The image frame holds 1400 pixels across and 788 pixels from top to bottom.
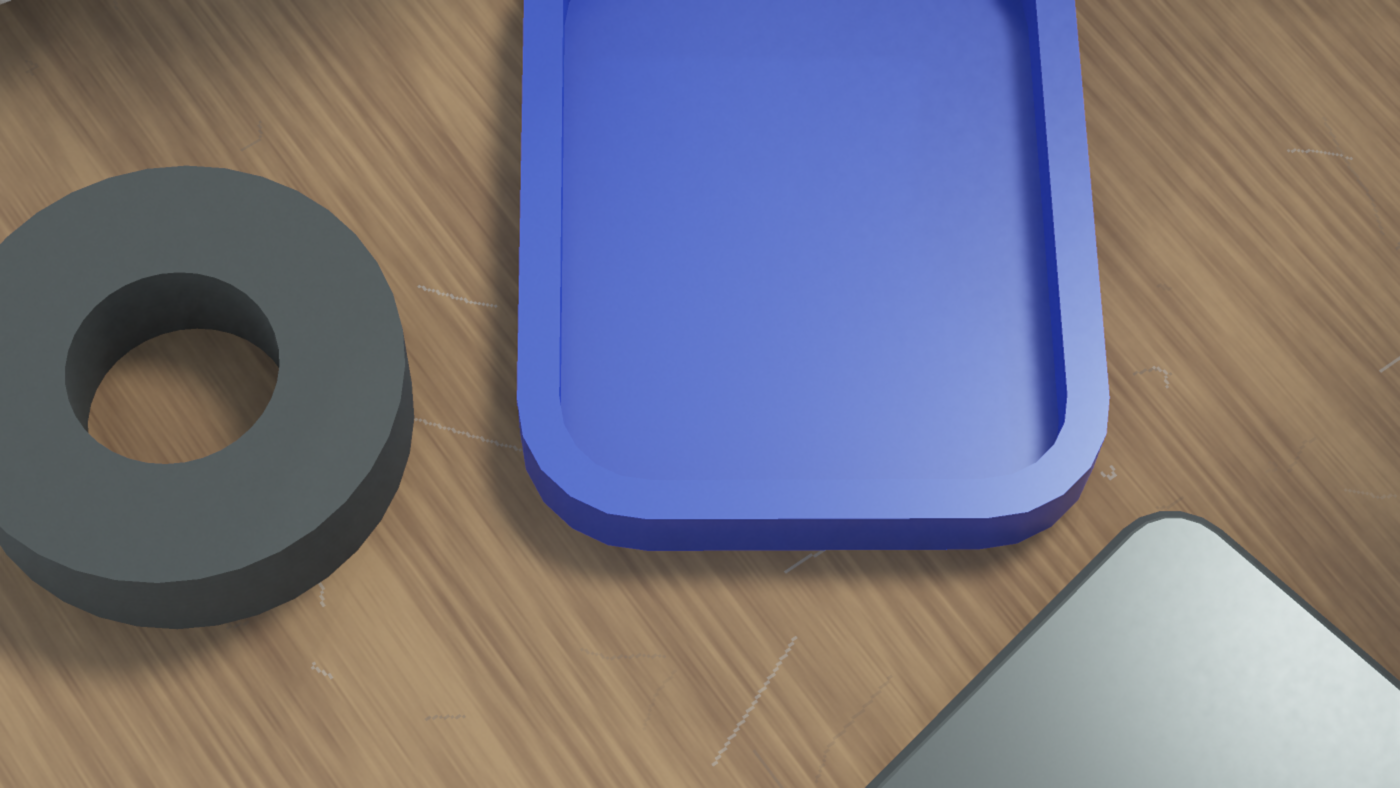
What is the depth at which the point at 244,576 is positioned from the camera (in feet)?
1.290

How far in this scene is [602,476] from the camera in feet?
1.328

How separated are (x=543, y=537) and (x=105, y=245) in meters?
0.081

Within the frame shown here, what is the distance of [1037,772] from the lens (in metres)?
0.391

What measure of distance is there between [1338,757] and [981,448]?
0.234 feet

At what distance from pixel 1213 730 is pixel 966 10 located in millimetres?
132

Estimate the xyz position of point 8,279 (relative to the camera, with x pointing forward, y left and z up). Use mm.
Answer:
(410, 105, 17)

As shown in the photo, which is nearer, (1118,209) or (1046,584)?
(1046,584)

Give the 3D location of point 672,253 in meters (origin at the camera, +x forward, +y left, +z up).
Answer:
(0.432, 0.004, 0.023)

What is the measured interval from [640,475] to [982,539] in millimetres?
53

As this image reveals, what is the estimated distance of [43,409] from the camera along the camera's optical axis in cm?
40.0

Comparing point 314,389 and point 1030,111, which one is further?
point 1030,111

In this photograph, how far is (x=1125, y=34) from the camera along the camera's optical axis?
1.495 feet

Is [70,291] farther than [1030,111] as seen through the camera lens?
No

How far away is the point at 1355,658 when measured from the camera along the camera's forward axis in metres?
0.399

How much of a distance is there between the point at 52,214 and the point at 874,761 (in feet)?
0.495

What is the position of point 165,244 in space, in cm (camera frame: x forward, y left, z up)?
(41.3, 8.2, 2.3)

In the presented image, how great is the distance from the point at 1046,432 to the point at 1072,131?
0.164 feet

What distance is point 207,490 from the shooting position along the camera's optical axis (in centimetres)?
39.5

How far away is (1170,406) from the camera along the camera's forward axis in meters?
0.426

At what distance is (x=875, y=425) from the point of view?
420 mm
